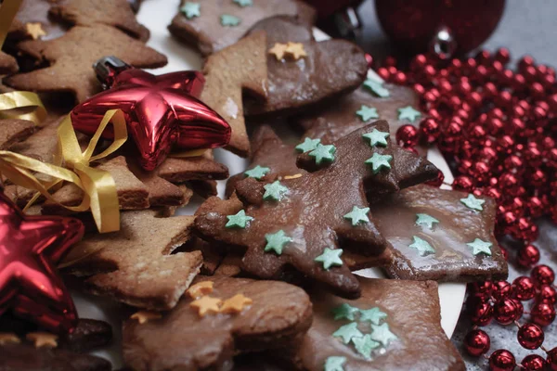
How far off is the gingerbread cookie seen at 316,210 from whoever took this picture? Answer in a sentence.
The image puts the gingerbread cookie seen at 316,210 at a depth of 0.361 m.
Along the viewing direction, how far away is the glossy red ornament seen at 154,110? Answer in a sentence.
The glossy red ornament seen at 154,110 lies at roughly 0.375 m from the camera.
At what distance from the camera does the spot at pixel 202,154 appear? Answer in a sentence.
The spot at pixel 202,154 sits 0.394 m from the camera.
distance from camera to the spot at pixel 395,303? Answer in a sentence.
In camera coordinates, the spot at pixel 395,303 has a depth of 0.360 m.
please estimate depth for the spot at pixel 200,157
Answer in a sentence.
From where the picture was taken, the spot at pixel 200,157 is about 0.392 m away.
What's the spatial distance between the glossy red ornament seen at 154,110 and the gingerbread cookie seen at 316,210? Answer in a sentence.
The glossy red ornament seen at 154,110 and the gingerbread cookie seen at 316,210 are 0.070 m apart.
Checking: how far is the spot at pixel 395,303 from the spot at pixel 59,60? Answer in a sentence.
The distance from the spot at pixel 395,303 to the spot at pixel 59,60 is 0.169 m.
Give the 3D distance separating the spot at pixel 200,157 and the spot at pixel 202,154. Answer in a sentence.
Taking depth into account, the spot at pixel 200,157 and the spot at pixel 202,154 are 0.002 m apart.
